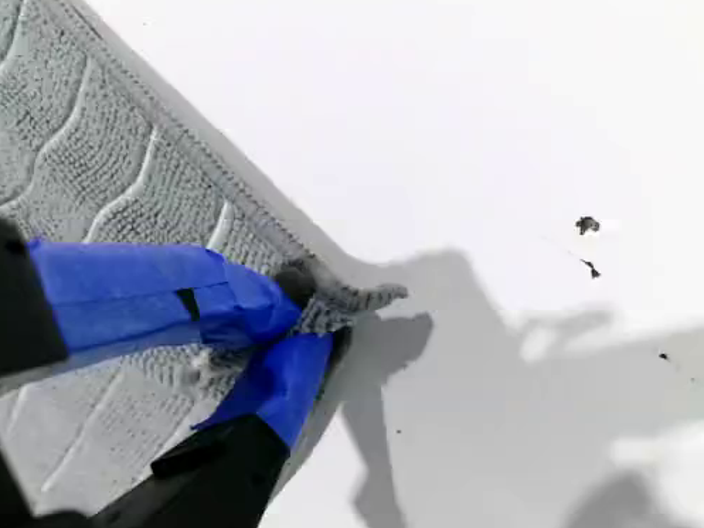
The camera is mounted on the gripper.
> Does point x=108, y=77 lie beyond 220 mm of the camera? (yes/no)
no
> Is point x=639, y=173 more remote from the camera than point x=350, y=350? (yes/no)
no
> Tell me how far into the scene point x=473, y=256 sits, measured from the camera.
roughly 134 mm
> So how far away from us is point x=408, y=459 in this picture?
roughly 156 mm
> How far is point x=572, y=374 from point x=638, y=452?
roughly 20 mm
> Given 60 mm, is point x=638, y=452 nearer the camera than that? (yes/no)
no
